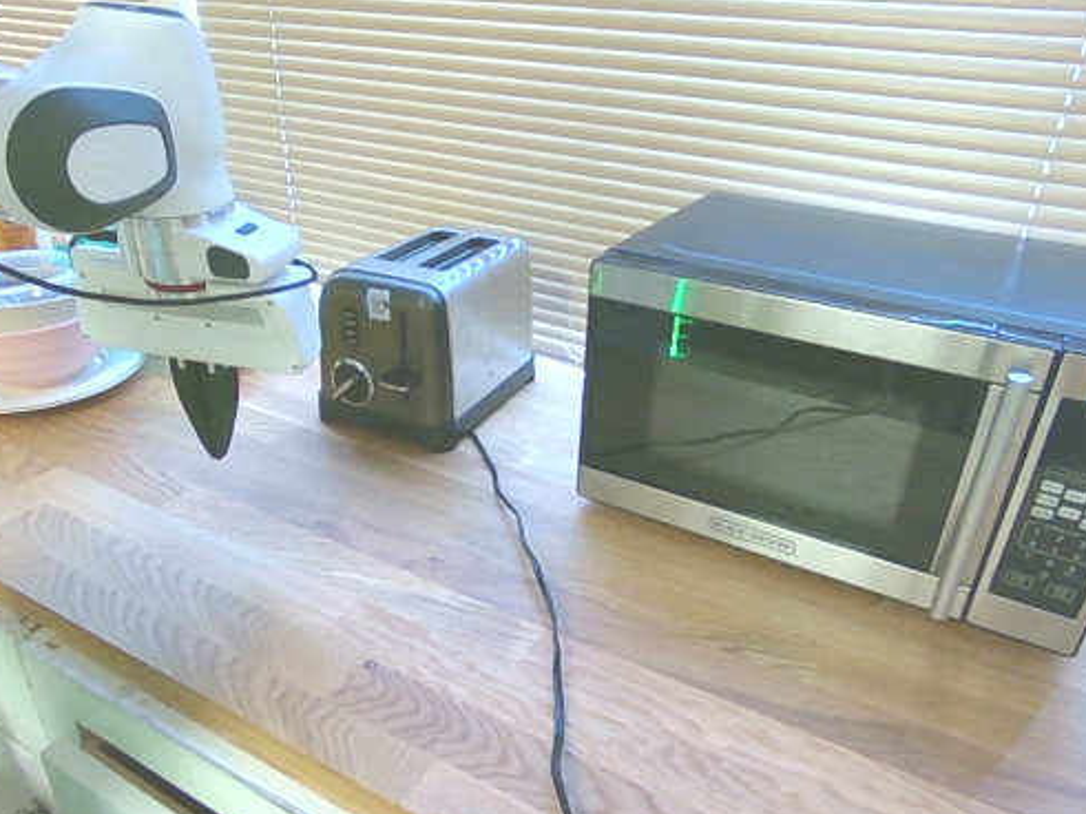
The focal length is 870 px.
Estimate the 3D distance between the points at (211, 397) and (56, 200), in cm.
22.7
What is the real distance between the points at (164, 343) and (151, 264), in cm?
8.4
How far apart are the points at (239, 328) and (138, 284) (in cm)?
8.6
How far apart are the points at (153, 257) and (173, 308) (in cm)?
6.0
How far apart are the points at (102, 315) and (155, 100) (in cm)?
20.7
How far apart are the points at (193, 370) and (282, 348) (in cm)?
9.4
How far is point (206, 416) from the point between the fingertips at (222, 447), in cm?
3.8
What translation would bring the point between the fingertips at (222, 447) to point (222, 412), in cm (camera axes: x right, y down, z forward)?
1.1, -2.9, -3.6
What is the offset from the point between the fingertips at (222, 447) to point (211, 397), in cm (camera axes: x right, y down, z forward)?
0.4, -4.1, -4.1
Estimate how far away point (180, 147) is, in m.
0.58
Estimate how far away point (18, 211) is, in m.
0.53
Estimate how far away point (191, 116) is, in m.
0.58
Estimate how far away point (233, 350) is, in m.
0.67
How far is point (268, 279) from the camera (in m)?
0.62
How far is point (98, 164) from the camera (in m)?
0.52
